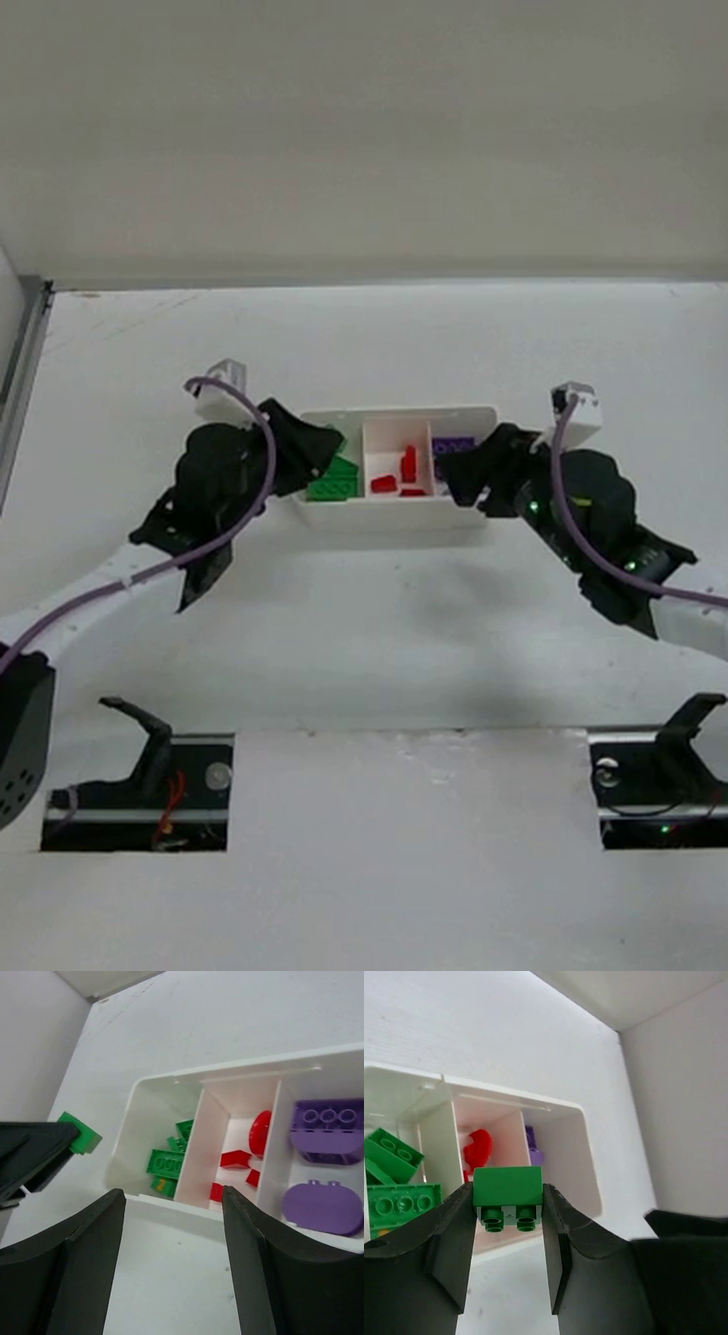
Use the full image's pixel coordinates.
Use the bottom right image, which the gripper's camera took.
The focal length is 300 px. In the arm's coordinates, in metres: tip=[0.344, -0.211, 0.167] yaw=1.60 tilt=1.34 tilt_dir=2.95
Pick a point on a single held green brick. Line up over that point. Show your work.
Single held green brick: at (506, 1186)
Going straight down, the gripper lands at: (513, 1189)
Gap right in the picture ≈ -0.011 m
Gap up in the picture ≈ -0.002 m
Picture right, in the arm's axes = (cos(yaw), sin(yaw)) = (cos(1.60), sin(1.60)) = (-0.029, 1.000)
Picture up, in the arm's axes = (-sin(yaw), cos(yaw)) = (-1.000, -0.029)
Move = gap right × picture right + gap up × picture up = -0.011 × (-0.029, 1.000) + (-0.002) × (-1.000, -0.029) = (0.002, -0.011) m
New position = tip + move = (0.344, -0.211) + (0.002, -0.011) = (0.346, -0.222) m
Distance to move = √(0.002² + (-0.011)²) = 0.011 m
Lined up before the move (within 0.02 m)? 0.011 < 0.02, so yes
